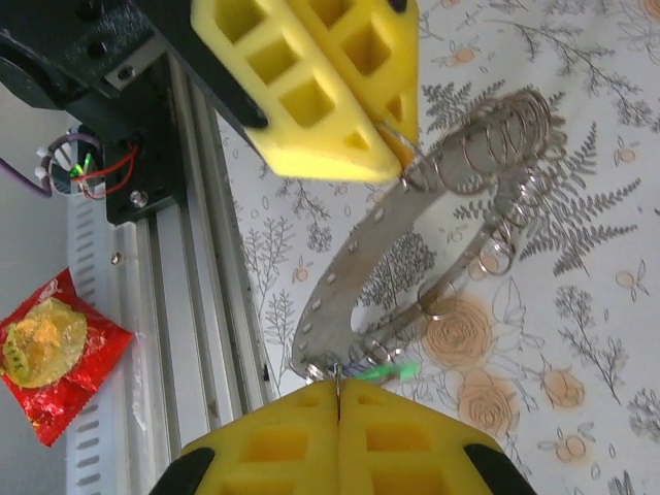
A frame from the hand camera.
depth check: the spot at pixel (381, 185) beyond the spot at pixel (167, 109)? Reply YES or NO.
NO.
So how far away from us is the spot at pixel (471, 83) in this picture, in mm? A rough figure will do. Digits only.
274
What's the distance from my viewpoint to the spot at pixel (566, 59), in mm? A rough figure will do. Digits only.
259
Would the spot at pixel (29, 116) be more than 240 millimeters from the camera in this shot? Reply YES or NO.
YES.
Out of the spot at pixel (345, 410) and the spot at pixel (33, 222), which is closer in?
spot at pixel (345, 410)
